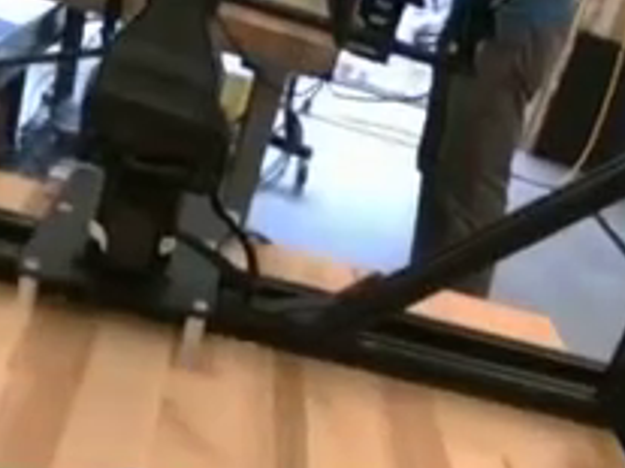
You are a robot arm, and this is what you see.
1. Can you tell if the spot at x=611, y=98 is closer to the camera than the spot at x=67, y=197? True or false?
False
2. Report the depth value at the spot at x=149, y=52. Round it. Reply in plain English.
I'd estimate 0.58 m.
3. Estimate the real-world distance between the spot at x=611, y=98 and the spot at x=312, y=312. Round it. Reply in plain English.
Just about 4.32 m.
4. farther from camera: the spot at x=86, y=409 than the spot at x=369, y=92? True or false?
False
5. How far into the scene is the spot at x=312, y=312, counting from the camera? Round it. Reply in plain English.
Roughly 0.66 m from the viewpoint.
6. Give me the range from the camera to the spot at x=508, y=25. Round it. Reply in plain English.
1.98 m from the camera.
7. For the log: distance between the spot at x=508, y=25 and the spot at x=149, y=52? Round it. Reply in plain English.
The distance is about 1.51 m.
